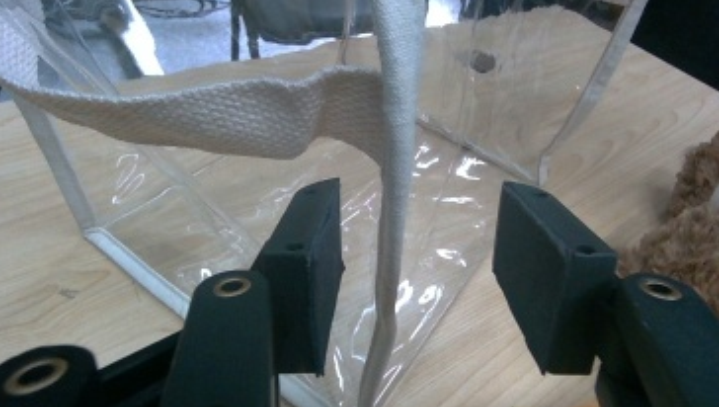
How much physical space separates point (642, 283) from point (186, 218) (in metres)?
0.27

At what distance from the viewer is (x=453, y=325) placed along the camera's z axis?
246mm

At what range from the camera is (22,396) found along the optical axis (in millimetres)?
52

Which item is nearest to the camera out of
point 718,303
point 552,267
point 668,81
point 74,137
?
point 552,267

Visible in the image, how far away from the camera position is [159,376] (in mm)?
66

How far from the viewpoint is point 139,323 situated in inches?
9.11

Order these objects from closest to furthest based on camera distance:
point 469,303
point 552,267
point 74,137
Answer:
point 552,267, point 469,303, point 74,137

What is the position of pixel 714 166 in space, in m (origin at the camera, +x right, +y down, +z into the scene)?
(0.253, -0.026, 0.291)

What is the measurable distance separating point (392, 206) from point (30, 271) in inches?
9.63

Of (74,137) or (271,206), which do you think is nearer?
(271,206)

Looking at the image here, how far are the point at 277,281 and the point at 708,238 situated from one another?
219 mm

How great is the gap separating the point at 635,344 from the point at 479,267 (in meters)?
0.22

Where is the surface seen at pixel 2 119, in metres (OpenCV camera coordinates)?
(-0.266, -0.063, 0.329)

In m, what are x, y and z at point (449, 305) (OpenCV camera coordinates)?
(0.054, 0.061, 0.255)

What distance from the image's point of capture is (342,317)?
0.803 ft

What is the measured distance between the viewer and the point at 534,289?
85 millimetres

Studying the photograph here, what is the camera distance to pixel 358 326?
241 millimetres

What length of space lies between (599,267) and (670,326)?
0.01 m

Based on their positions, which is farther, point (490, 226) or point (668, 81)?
point (668, 81)

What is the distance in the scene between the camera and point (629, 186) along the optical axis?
34.6 centimetres

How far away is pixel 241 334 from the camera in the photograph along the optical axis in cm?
6.0

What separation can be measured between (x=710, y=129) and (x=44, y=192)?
0.59m

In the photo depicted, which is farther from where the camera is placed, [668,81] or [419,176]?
[668,81]
